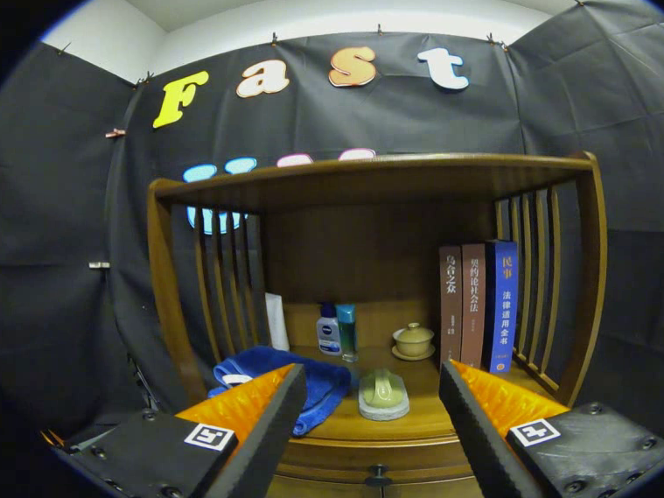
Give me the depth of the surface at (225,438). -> 2.6 inches
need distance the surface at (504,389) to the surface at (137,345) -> 57.9 inches
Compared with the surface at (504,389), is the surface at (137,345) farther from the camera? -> Yes
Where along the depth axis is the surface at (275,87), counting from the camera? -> 39.5 inches
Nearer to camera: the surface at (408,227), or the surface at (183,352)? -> The surface at (183,352)
